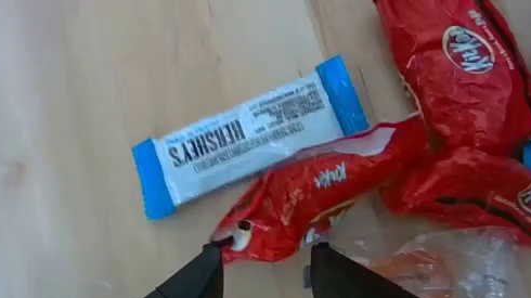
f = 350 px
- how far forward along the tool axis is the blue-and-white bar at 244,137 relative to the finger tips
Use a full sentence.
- The forward distance from the fingertips along the tool axis to the blue-and-white bar at 244,137 is 0.042m.
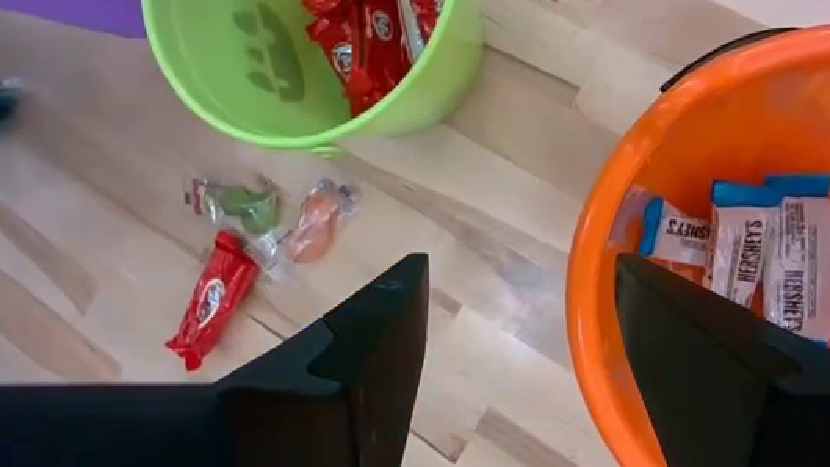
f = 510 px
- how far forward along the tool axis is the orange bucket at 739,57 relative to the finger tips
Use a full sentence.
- The forward distance from the fingertips along the tool axis to the orange bucket at 739,57 is 0.060m.
